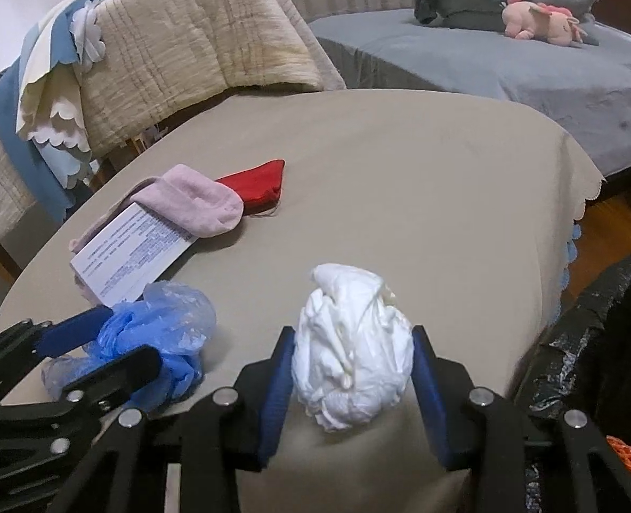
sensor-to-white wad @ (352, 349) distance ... 8.8 centimeters
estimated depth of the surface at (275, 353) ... 10.2 centimeters
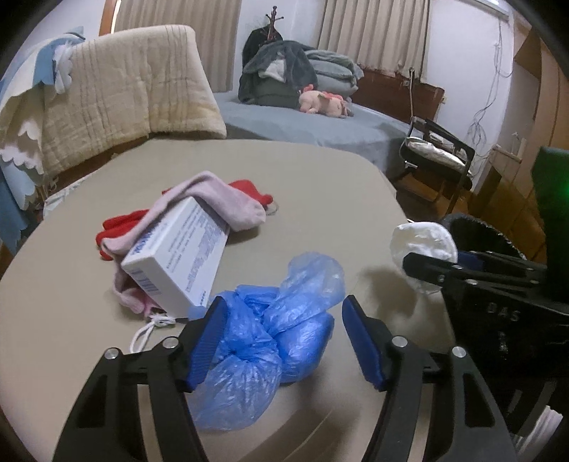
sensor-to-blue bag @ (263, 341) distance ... 10.5 centimeters
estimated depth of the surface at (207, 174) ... 16.3 centimeters
